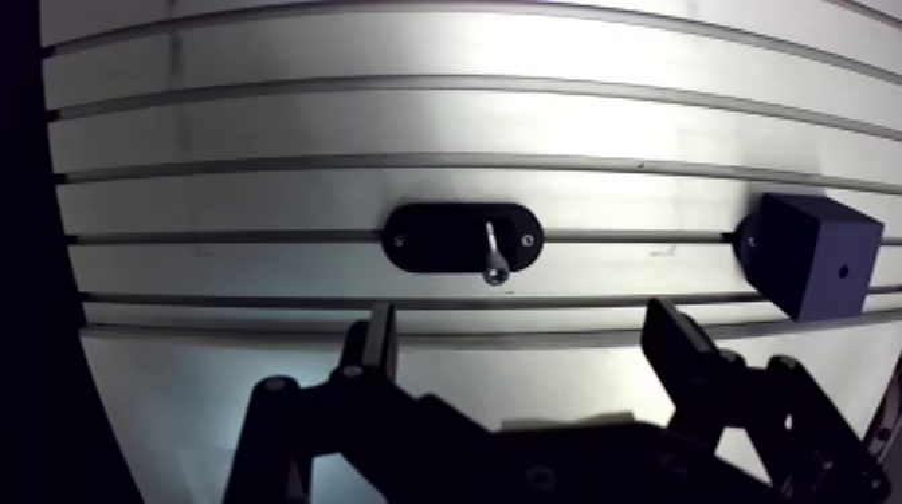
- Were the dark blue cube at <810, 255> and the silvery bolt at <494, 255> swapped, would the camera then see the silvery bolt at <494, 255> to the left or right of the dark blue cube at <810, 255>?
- Right
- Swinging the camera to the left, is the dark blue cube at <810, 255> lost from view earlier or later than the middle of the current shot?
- Earlier
